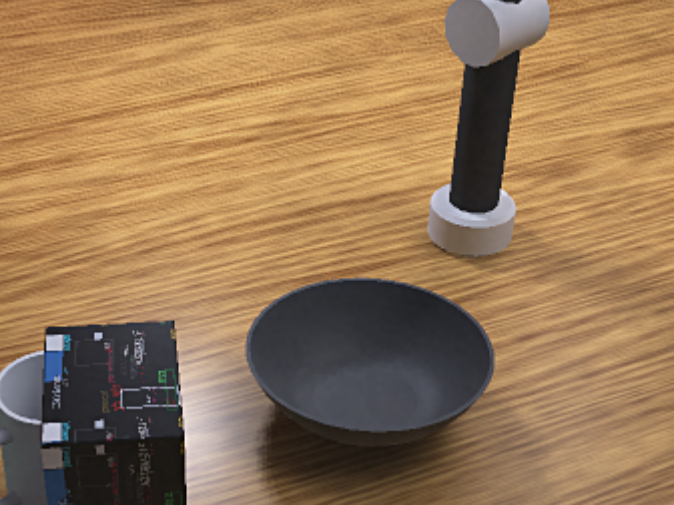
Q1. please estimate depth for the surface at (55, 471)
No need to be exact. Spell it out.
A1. sixty-two centimetres

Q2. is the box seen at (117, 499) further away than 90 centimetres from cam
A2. no

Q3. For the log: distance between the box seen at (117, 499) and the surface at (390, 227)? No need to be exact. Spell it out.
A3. fifty-two centimetres

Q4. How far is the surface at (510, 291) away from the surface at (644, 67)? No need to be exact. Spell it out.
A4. forty-four centimetres

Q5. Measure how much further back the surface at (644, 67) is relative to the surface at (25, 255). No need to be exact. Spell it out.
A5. thirty-three centimetres

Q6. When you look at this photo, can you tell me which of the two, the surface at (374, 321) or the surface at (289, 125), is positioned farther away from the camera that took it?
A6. the surface at (289, 125)

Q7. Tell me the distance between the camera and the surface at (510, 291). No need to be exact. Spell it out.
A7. one hundred four centimetres

